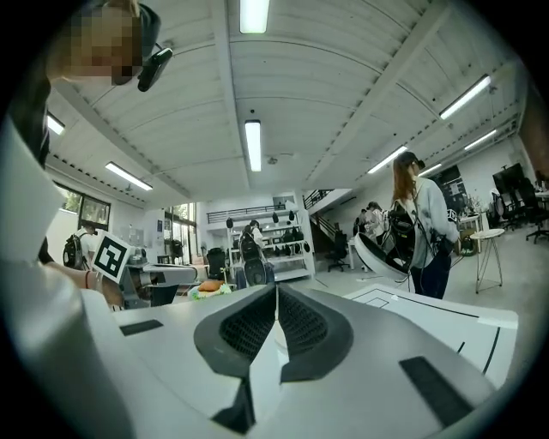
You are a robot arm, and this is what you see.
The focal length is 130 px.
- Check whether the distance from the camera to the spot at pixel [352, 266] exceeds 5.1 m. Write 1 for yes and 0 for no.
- 0
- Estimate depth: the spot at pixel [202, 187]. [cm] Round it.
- about 344 cm
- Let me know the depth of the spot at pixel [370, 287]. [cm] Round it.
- about 50 cm
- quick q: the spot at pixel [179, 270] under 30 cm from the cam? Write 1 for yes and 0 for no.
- 1
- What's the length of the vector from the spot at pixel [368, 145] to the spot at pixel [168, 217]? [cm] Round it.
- about 804 cm
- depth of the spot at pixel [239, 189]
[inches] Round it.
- about 154 in
